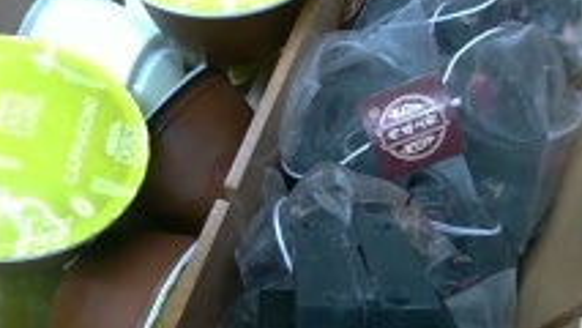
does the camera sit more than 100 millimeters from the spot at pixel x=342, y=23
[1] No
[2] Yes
[2]
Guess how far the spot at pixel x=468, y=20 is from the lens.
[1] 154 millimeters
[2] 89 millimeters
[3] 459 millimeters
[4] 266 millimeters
[1]
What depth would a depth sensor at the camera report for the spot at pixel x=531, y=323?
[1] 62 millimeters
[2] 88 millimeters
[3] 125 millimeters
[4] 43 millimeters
[3]
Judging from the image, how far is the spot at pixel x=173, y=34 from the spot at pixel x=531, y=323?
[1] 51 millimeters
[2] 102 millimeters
[2]
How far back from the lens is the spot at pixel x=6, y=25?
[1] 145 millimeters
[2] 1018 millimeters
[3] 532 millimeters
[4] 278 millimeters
[1]
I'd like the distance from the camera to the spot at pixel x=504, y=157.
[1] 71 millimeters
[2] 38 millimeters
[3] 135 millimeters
[3]
